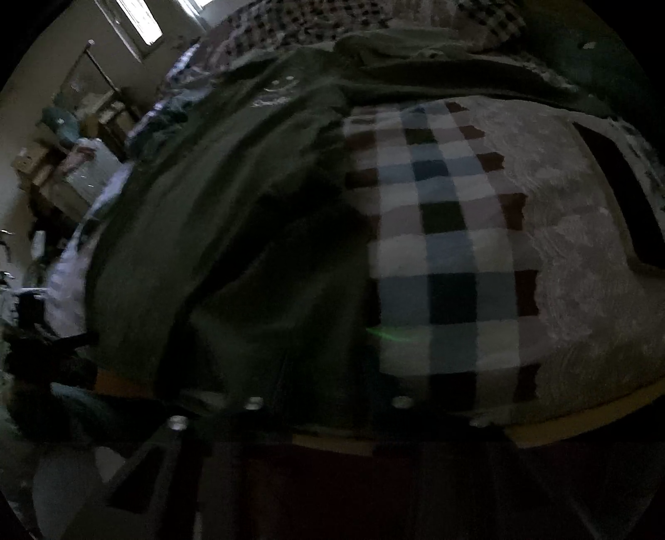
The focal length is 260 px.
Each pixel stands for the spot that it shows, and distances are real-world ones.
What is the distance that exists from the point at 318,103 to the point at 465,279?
270 millimetres

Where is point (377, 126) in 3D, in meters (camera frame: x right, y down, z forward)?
(0.046, -0.152, 0.203)

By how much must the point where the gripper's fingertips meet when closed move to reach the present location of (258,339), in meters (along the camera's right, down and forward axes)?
(-0.043, -0.005, 0.019)

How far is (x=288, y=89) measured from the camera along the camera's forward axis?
29.7 cm

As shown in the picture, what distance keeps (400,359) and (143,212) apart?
343 millimetres

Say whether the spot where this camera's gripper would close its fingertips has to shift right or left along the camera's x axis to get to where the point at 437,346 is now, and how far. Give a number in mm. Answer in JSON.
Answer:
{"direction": "right", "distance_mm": 51}

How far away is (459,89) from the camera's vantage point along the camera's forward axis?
0.208 meters

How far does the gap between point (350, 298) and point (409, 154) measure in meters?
0.124

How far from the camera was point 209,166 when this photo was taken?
8.93 inches

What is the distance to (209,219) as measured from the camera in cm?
19.0

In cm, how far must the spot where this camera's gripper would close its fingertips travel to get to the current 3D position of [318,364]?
0.8

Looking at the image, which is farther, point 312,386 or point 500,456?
point 312,386

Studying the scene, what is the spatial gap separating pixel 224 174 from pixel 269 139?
0.182ft

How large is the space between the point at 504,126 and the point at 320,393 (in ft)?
0.833

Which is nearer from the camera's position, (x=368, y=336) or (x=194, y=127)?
(x=368, y=336)

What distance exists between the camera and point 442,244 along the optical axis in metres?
0.129

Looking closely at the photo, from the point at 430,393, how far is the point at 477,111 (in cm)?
24.5

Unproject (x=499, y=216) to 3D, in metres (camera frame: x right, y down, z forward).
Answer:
(0.100, -0.042, 0.121)

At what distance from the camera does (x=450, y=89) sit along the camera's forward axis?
0.699ft

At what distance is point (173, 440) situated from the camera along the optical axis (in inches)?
2.48

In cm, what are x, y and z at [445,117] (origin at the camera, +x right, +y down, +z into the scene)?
(10.8, -15.7, 17.9)

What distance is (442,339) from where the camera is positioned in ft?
0.371

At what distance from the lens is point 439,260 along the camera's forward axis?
0.413 feet

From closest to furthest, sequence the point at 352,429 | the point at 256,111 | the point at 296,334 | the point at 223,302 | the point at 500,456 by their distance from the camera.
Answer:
the point at 500,456, the point at 352,429, the point at 296,334, the point at 223,302, the point at 256,111

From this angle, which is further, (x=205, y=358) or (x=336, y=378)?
(x=205, y=358)

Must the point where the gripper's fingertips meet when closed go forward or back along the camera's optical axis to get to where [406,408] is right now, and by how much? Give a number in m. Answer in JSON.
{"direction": "back", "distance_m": 0.049}

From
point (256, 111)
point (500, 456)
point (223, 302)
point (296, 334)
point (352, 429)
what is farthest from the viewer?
point (256, 111)
